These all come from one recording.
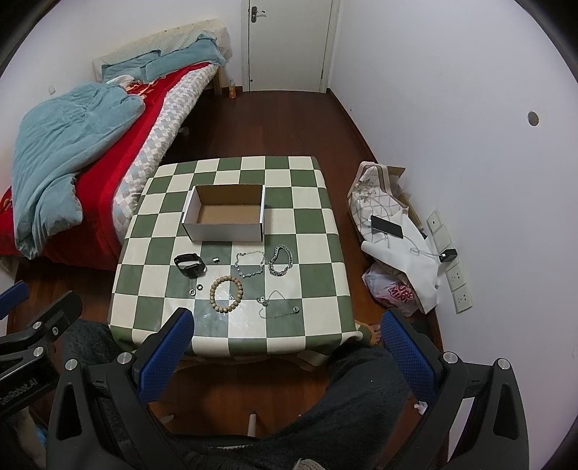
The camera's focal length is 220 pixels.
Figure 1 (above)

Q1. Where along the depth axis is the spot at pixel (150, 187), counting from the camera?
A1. 58.8 centimetres

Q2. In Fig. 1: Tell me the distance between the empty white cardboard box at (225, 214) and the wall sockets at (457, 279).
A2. 84.9 centimetres

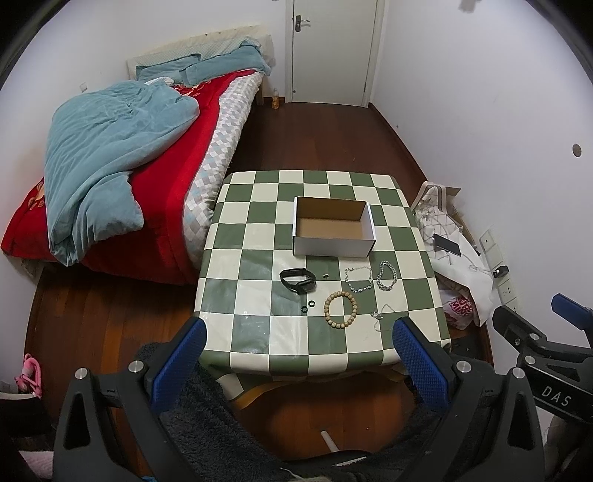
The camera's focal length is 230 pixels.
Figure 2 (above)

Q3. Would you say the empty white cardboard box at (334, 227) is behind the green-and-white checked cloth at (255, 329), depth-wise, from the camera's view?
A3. Yes

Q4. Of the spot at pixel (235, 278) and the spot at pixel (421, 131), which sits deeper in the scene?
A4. The spot at pixel (421, 131)

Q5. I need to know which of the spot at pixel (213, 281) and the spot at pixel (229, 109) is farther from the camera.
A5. The spot at pixel (229, 109)

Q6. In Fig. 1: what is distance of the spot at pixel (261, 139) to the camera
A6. 146.5 centimetres

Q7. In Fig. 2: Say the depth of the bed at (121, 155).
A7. 51.8 centimetres

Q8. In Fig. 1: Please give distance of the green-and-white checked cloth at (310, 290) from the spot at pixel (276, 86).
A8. 237.8 centimetres

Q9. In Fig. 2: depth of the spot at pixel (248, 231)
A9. 55.0 centimetres

